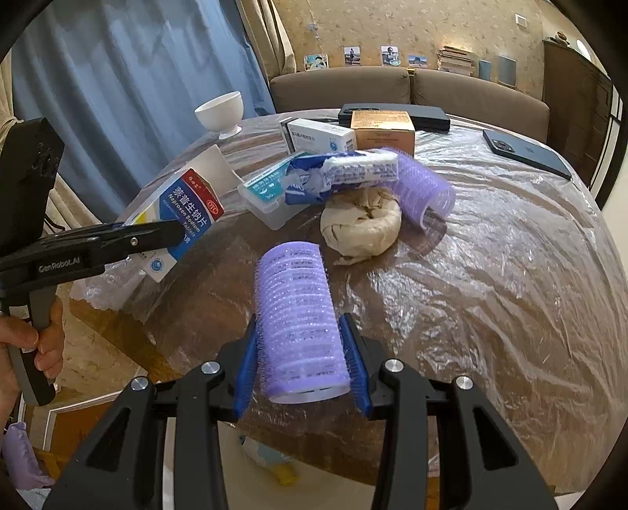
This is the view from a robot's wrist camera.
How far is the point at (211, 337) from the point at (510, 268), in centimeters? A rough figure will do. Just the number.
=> 21
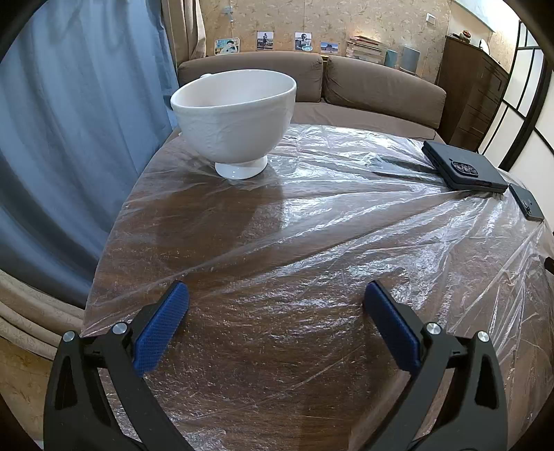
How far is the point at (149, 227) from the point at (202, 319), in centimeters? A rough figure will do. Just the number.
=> 8
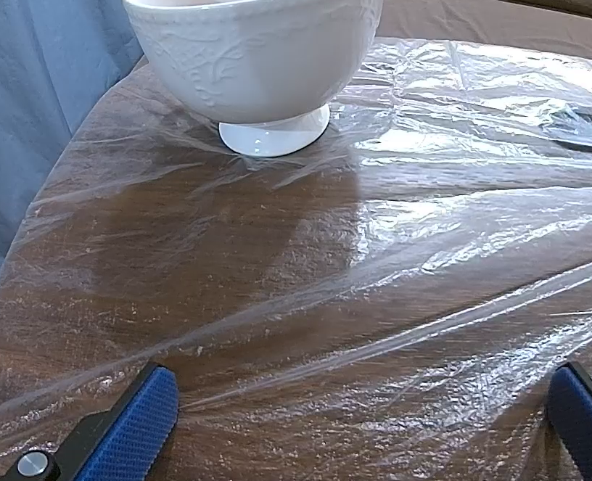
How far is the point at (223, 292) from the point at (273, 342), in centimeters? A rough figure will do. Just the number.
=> 2
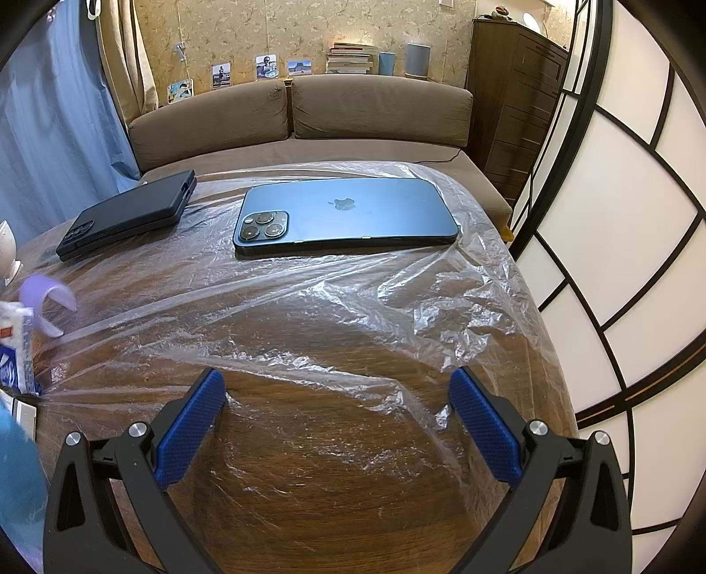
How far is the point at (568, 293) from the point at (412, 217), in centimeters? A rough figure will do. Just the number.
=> 86
